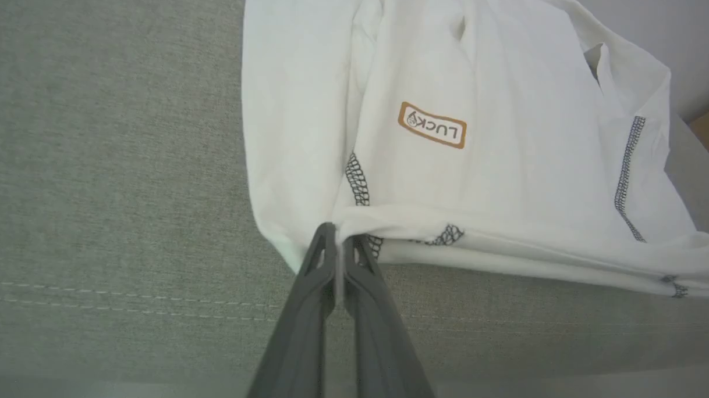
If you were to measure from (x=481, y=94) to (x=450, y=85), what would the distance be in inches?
1.15

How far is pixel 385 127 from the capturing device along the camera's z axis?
0.172 m

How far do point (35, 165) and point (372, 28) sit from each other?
0.215 m

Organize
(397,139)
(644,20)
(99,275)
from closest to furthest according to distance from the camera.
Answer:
(99,275) → (397,139) → (644,20)

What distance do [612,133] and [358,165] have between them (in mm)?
262

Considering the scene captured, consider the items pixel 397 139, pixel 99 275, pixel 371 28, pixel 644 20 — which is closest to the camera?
pixel 99 275

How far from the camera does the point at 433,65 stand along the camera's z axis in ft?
0.681

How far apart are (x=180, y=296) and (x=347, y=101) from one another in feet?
0.451

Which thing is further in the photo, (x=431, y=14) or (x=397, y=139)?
(x=431, y=14)

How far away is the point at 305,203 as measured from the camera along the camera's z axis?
0.452ft

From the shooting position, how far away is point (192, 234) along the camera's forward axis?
0.464 feet

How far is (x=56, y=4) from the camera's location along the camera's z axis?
152 mm

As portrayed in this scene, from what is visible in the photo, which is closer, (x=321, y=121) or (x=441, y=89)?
(x=321, y=121)

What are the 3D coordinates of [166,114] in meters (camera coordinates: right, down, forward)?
(-0.102, -0.046, 0.151)

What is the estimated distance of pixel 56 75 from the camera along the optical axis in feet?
0.457

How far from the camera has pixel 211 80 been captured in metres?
0.165

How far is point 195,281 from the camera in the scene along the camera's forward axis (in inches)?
5.31

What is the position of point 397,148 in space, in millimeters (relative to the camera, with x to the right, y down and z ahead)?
(26, -30, 174)

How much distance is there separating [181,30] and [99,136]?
0.082 metres

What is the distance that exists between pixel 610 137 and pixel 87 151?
1.269 ft

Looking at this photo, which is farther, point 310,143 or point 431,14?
point 431,14

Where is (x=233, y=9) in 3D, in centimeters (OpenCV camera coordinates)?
(-8.4, -13.1, 18.9)

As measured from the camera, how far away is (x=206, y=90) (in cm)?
16.2
